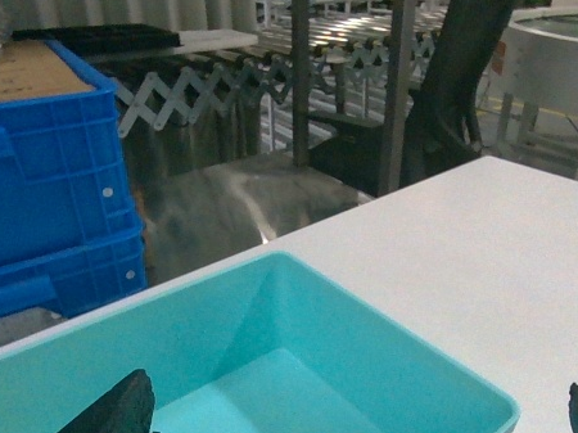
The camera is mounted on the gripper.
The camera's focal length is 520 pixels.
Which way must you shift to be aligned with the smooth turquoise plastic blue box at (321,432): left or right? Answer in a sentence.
To reach the smooth turquoise plastic blue box at (321,432), the hand has to go left.

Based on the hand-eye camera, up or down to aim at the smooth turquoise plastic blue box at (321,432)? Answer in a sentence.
The gripper, to aim squarely at the smooth turquoise plastic blue box at (321,432), must move in the image down.

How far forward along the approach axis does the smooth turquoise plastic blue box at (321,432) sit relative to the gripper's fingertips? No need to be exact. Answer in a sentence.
Along the gripper's pointing direction, the smooth turquoise plastic blue box at (321,432) lies ahead of the fingertips by 8 in.

